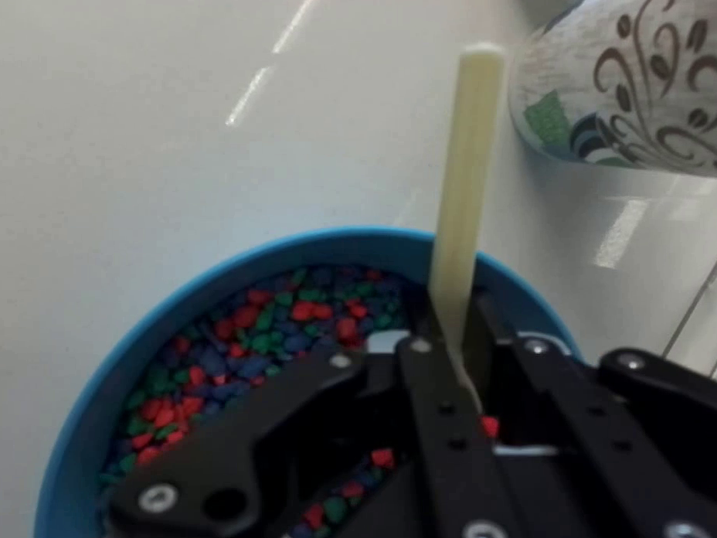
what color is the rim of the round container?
The rim is blue.

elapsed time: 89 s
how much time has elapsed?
89 seconds have elapsed.

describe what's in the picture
A black gripper is over a round container of small colored pebbles, with a pale stick upright between its fingers and a patterned cup-like object nearby on a glossy white surface.

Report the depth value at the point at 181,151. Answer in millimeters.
The camera is 201mm from the point at 181,151.

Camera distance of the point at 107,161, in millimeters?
194mm.

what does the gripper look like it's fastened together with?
metal screws

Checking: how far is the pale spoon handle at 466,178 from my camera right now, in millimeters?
Close to 146mm.

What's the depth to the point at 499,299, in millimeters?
It's roughly 188mm from the lens.

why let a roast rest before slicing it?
Resting helps the meat hold on to its juices when it's cut.

